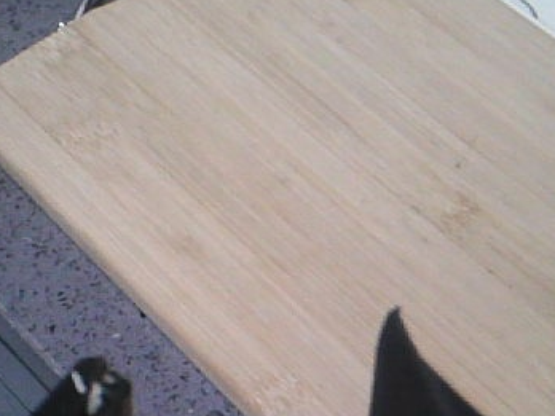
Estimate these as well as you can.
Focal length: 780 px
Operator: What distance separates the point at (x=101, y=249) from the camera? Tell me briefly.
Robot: The point at (x=101, y=249) sits about 30.7cm away.
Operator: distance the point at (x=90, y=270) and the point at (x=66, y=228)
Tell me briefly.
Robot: Straight line: 1.9cm.
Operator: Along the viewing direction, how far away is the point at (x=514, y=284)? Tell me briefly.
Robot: The depth is 32.4cm.
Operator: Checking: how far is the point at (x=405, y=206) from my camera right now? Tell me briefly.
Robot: 33.5cm or so.
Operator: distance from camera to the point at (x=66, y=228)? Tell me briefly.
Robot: It's 31.5cm away.
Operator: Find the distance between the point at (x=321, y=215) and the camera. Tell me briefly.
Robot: I'd estimate 32.7cm.
